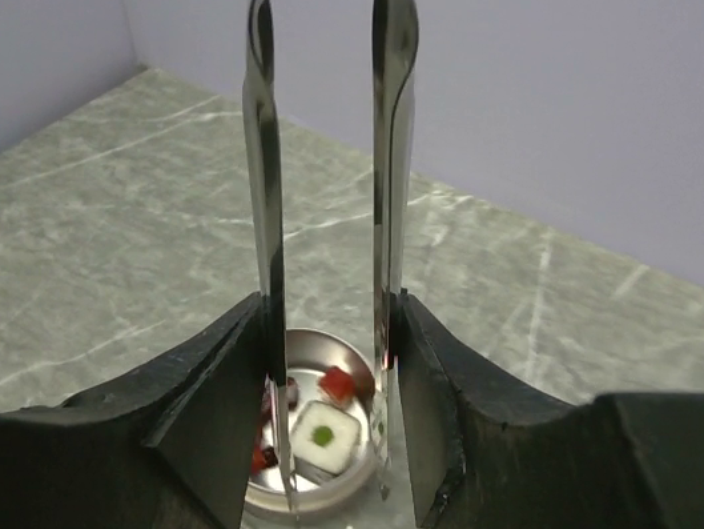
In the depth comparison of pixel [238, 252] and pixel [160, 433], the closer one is pixel [160, 433].
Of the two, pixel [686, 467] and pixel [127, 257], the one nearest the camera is pixel [686, 467].
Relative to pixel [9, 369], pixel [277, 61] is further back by 187 mm.
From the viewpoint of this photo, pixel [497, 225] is 517 mm away.
